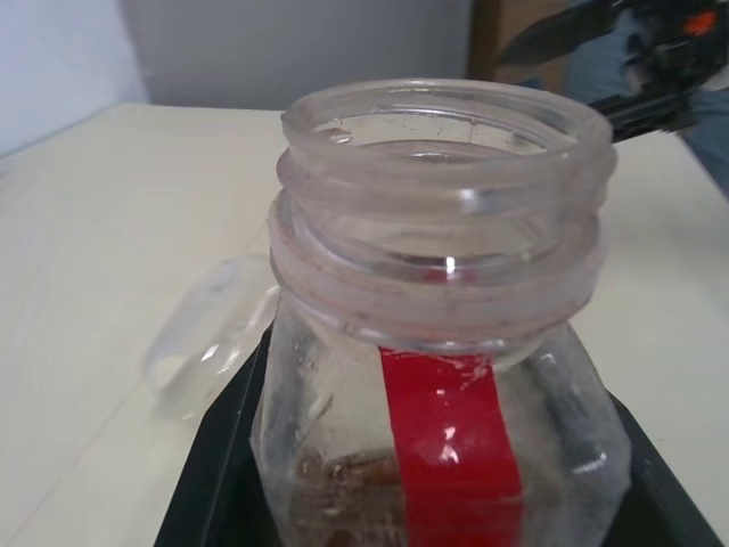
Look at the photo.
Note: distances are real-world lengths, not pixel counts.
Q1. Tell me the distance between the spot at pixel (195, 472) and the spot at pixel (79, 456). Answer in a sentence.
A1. The 3D distance between the spot at pixel (195, 472) and the spot at pixel (79, 456) comes to 21.0 cm.

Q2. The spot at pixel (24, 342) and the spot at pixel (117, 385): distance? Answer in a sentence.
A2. As the crow flies, the spot at pixel (24, 342) to the spot at pixel (117, 385) is 9.4 cm.

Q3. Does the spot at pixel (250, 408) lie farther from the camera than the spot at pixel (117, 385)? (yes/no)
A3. No

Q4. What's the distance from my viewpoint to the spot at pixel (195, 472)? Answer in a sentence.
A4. The scene depth at the spot at pixel (195, 472) is 6.2 cm.

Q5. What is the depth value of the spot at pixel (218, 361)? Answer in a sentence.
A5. From the lens, the spot at pixel (218, 361) is about 26.3 cm away.

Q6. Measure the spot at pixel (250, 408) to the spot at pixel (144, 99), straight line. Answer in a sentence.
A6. The real-world distance between the spot at pixel (250, 408) and the spot at pixel (144, 99) is approximately 88.9 cm.

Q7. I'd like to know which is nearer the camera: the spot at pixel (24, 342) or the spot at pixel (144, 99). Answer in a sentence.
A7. Of the spot at pixel (144, 99) and the spot at pixel (24, 342), the one nearer the lens is the spot at pixel (24, 342).

